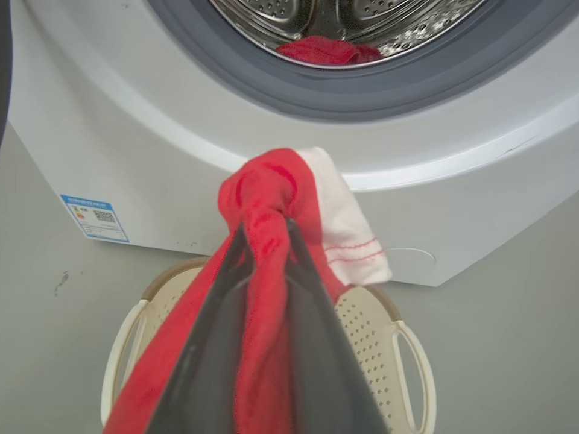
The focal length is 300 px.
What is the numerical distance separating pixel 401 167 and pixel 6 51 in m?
0.349

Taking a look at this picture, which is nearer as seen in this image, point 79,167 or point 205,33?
point 205,33

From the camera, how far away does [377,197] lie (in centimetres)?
34.7

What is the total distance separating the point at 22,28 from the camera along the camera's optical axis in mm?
207

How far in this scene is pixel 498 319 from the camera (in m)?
0.552

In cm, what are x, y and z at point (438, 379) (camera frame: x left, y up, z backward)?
(-22.9, -25.1, -47.1)

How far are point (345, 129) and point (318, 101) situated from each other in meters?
0.044

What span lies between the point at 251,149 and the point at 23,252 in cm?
44.8

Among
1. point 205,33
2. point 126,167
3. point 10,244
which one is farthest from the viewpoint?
point 10,244

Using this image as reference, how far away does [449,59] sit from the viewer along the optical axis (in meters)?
0.256

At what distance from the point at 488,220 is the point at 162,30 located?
405mm

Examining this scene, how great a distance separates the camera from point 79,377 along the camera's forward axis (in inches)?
15.51

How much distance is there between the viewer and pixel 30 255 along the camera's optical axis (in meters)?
0.468

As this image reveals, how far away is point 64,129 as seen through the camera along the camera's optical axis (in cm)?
28.7

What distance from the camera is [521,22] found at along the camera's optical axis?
215mm

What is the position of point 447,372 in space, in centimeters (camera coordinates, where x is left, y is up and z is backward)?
(-24.8, -24.5, -48.1)

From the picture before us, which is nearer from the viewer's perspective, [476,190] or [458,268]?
[476,190]
